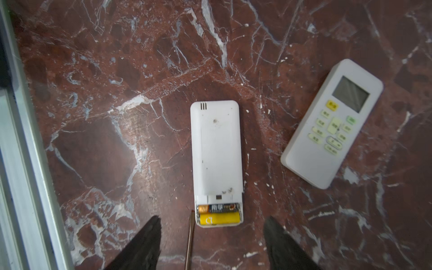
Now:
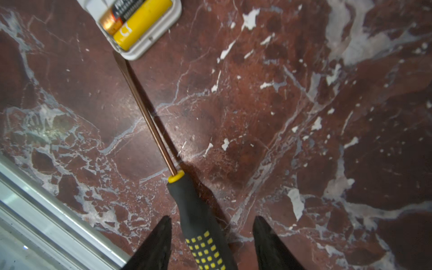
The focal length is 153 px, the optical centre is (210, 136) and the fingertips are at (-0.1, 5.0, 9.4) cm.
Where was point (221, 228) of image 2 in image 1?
out of view
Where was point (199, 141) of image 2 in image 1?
out of view
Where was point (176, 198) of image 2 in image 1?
out of view
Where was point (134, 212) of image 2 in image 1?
out of view
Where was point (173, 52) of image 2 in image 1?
[223, 235]
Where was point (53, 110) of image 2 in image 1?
[126, 211]
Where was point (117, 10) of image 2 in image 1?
[211, 210]
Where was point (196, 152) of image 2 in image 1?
out of view
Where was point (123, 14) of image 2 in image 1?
[212, 212]
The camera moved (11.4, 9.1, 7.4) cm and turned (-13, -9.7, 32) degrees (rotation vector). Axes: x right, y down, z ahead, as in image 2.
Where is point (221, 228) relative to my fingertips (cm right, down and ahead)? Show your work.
In image 1: out of view, so can't triangulate
Estimated depth ≈ 13.7 cm
Right of the camera ≈ 1.0 cm
Down from the camera ≈ 7.8 cm
Offset = (right, down, depth) − fingertips = (1.0, 7.8, 13.7) − (-0.1, 5.0, 9.4) = (1.1, 2.8, 4.3) cm
Between the fingers? no
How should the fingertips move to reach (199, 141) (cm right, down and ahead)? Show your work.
In image 1: out of view, so can't triangulate
Estimated depth ≈ 12.2 cm
Right of the camera = (x − centre x) × depth ÷ focal length = (199 − 210) × 12.2 ÷ 153 = -0.9 cm
Down from the camera = (y − centre y) × depth ÷ focal length = (141 − 136) × 12.2 ÷ 153 = 0.4 cm
Offset = (right, down, depth) − fingertips = (-0.9, 0.4, 12.2) − (-0.1, 5.0, 9.4) = (-0.8, -4.6, 2.8) cm
Between the fingers? no
